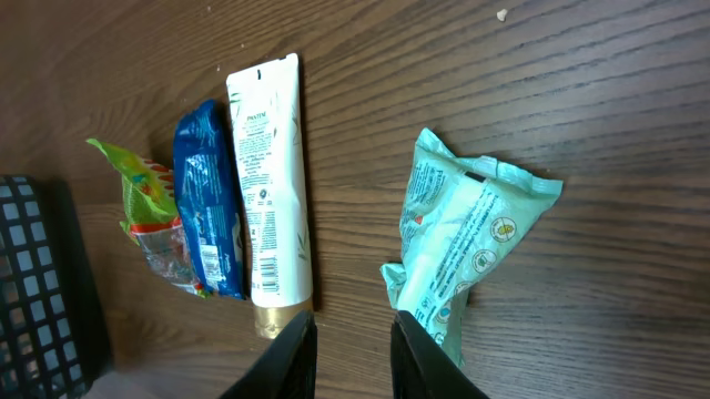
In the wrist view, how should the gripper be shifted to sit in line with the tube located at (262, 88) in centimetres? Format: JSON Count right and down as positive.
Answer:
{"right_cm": -7.1, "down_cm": -3.3}
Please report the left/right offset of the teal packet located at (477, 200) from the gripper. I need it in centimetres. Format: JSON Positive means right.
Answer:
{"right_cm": 6.3}
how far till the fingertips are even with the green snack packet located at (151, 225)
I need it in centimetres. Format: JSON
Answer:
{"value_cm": 22.0}
